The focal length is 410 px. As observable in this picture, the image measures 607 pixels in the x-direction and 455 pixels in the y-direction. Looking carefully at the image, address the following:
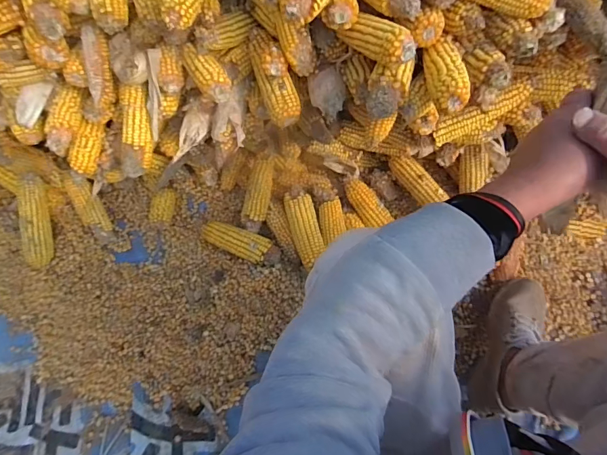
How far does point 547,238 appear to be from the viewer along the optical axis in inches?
32.30

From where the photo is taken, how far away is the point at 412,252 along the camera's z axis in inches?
12.25

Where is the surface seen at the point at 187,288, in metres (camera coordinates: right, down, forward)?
(-0.231, 0.120, 0.806)

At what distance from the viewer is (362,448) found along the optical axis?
0.774 feet

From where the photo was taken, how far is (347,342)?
0.919ft

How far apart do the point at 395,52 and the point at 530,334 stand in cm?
50.6

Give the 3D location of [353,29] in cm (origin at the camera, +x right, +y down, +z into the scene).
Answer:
(6.8, -26.9, 55.1)

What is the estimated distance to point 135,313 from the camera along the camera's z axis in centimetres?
77.7

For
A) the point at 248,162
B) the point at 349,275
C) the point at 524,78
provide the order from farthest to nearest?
the point at 248,162
the point at 524,78
the point at 349,275

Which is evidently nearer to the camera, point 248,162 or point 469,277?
point 469,277

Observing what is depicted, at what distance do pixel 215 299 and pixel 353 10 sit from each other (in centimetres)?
54.8

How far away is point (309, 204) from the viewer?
2.629ft

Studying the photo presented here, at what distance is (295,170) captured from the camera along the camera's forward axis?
858 mm

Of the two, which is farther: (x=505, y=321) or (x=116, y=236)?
(x=116, y=236)

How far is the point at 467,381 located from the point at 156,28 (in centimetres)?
79.6

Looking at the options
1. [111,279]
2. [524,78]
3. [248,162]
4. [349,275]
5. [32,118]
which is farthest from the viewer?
[248,162]

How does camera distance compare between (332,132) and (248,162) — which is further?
(248,162)

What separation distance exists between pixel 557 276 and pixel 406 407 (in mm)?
567

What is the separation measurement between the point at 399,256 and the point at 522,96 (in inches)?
18.50

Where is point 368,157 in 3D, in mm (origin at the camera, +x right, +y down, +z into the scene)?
(135, -146, 848)

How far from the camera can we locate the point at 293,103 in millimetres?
635

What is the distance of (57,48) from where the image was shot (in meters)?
0.614

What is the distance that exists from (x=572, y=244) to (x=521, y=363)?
0.338m
